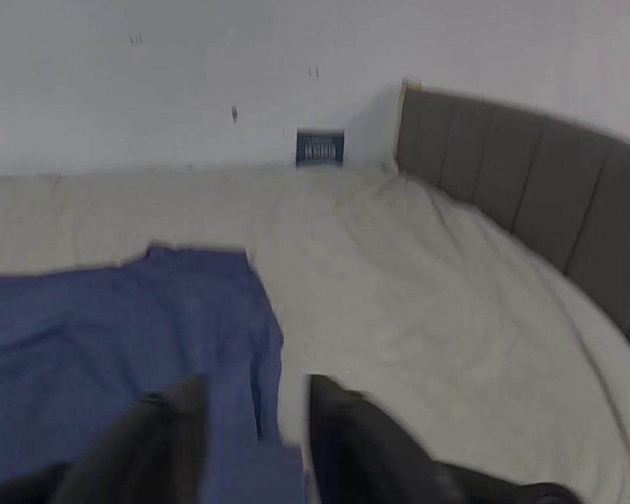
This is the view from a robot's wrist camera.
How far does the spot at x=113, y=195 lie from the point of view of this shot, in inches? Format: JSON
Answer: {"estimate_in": 29.8}
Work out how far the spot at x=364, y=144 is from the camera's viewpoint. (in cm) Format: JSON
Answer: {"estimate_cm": 120.4}
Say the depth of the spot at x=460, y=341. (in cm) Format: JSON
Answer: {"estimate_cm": 41.8}
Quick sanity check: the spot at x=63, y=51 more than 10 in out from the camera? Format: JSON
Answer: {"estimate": true}
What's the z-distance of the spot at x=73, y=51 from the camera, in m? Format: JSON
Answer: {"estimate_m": 0.779}
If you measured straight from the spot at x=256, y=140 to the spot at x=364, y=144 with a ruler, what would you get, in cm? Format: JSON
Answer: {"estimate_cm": 40.5}
